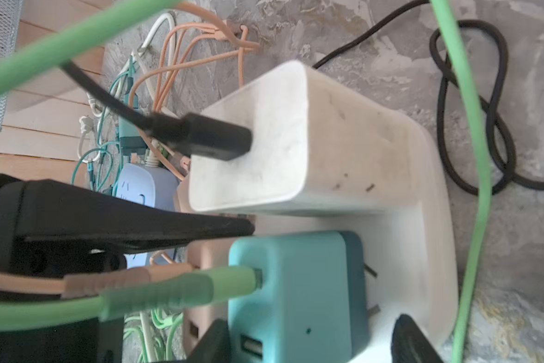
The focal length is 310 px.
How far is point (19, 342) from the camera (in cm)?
10.1
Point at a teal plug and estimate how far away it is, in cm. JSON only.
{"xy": [299, 327], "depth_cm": 8.9}
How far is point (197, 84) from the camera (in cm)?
30.3
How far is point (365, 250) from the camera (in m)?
0.117
